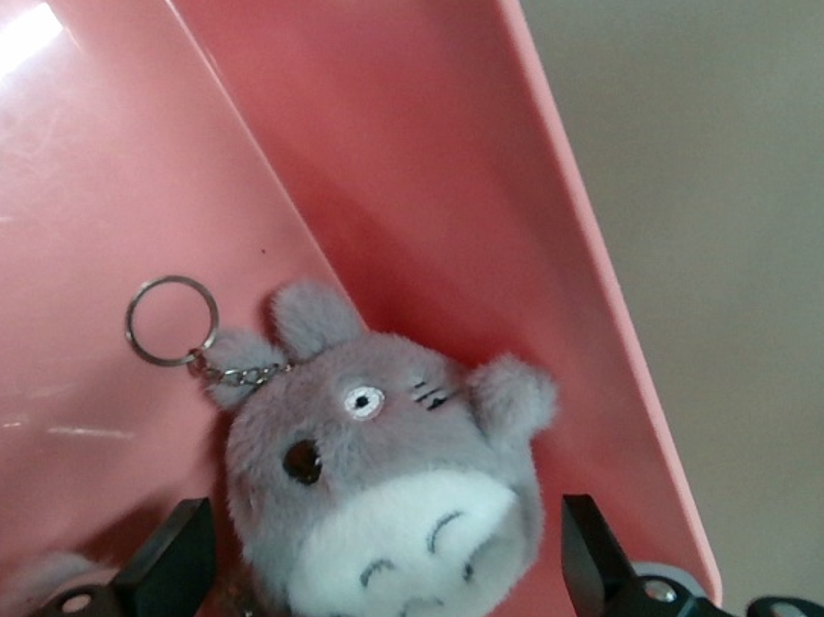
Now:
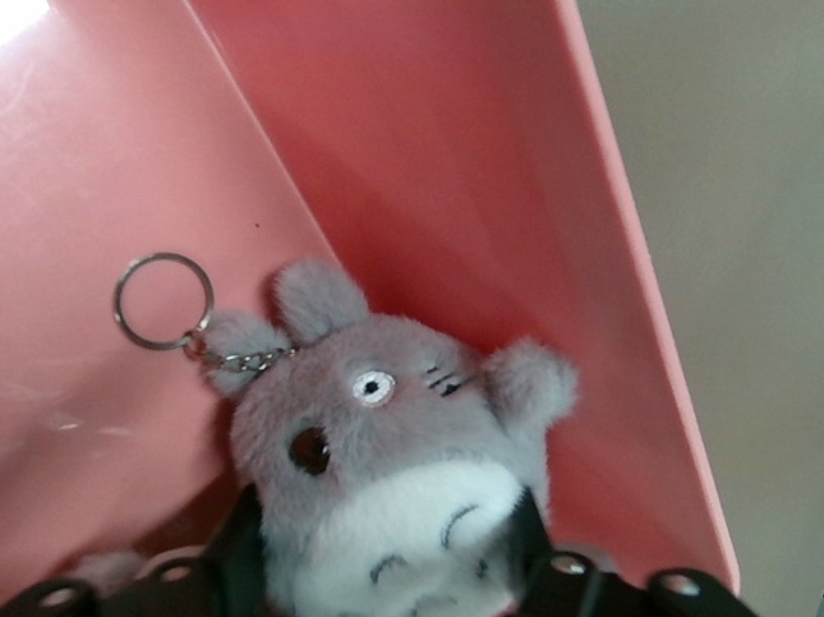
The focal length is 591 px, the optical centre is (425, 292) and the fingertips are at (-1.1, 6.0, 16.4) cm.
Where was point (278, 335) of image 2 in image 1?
[275, 351]
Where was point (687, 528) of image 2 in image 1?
[665, 529]
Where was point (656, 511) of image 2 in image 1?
[635, 514]
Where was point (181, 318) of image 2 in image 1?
[188, 337]
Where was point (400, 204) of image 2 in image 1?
[391, 228]
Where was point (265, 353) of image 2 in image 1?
[262, 368]
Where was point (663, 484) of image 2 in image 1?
[641, 489]
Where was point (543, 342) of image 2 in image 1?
[523, 358]
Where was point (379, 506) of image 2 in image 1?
[368, 513]
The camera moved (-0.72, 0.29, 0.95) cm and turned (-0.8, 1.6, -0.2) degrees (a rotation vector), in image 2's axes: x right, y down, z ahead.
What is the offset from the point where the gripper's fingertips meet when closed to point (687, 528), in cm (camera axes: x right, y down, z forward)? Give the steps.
Same point in image 1: (665, 529)
Lens distortion: small
With the camera's turn undone = (665, 529) rotated by (0.8, -1.6, 0.2) degrees = (644, 518)
Parallax in x = 644 - 687 = -43 px
Pixels from centre = 644 - 425 = 219 px
Depth = (focal length * move right - pixels from centre * move ahead) / parallax = (591 * (-0.72) - 219 * 0.95) / (-43) = (-425.52 - 208.05) / (-43) = -633.57 / (-43) = 14.7 cm
Right of the camera = (x - centre x) * depth / focal length = (687 - 425) * 14.7 / 591 = 6.5 cm
Down from the camera = (y - centre y) * depth / focal length = (528 - 292) * 14.7 / 591 = 5.9 cm
From the fingertips = (right, down, depth) - fingertips = (6.5, 5.9, 14.7) - (-1.1, 6.0, 16.4) = (7.6, -0.1, -1.7) cm
Would the fingertips close on that exact spot? no
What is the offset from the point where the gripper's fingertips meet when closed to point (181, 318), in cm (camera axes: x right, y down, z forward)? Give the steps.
Same point in image 1: (188, 337)
Lens distortion: small
With the camera's turn undone = (188, 337) rotated by (0.8, -1.6, 0.2) degrees = (169, 328)
Parallax in x = 169 - 181 = -12 px
Pixels from centre = 169 - 425 = -256 px
Depth = (focal length * move right - pixels from centre * move ahead) / parallax = (591 * (-0.72) - (-256) * 0.95) / (-12) = (-425.52 - (-243.2)) / (-12) = -182.32 / (-12) = 15.2 cm
Right of the camera = (x - centre x) * depth / focal length = (181 - 425) * 15.2 / 591 = -6.3 cm
Down from the camera = (y - centre y) * depth / focal length = (318 - 292) * 15.2 / 591 = 0.7 cm
From the fingertips = (right, down, depth) - fingertips = (-6.3, 0.7, 15.2) - (-1.1, 6.0, 16.4) = (-5.2, -5.3, -1.2) cm
Would the fingertips close on that exact spot? no
